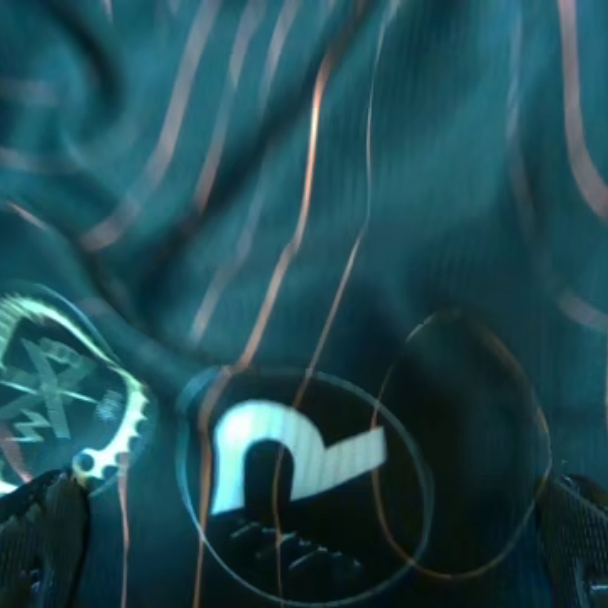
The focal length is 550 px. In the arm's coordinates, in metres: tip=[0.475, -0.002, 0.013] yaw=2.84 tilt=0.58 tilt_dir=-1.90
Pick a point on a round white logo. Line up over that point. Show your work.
Round white logo: pixel (281, 473)
Going straight down, the gripper lands at: (309, 487)
Offset right in the image ≈ -0.005 m
Offset up in the image ≈ 0.003 m
Image right, in the arm's axes = (cos(yaw), sin(yaw)) = (cos(2.84), sin(2.84)) = (-0.955, 0.297)
Image up, in the arm's axes = (-sin(yaw), cos(yaw)) = (-0.297, -0.955)
Move = offset right × image right + offset up × image up = -0.005 × (-0.955, 0.297) + 0.003 × (-0.297, -0.955) = (0.004, -0.004) m
New position = tip + move = (0.475, -0.002) + (0.004, -0.004) = (0.479, -0.006) m
Distance to move = √(0.004² + (-0.004)²) = 0.006 m
Already lined up (within 0.02 m)? 0.006 < 0.02, so yes
